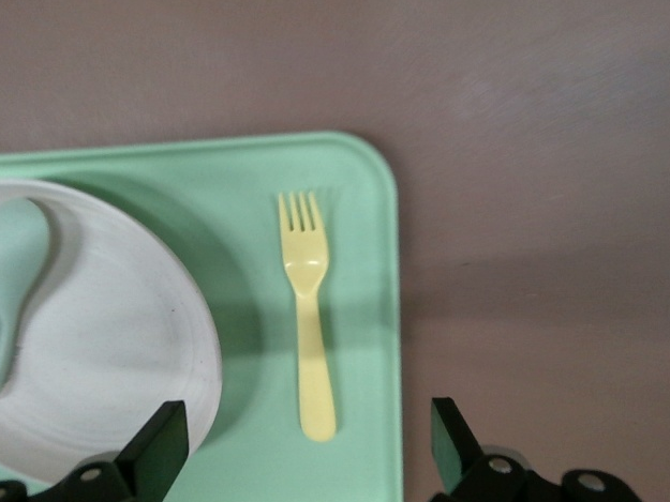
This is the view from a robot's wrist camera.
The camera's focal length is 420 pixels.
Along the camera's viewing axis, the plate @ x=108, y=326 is 25.4 cm out.
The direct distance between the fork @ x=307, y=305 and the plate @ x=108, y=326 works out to 12.5 cm.
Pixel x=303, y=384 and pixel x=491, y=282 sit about 12.7 cm from each other.
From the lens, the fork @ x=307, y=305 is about 23.8 cm away.
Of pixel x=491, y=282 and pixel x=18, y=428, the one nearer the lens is pixel x=491, y=282.
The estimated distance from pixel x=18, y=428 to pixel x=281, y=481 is 17.9 cm.
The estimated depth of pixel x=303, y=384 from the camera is 25.4 cm.
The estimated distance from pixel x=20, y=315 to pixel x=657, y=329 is 37.4 cm.
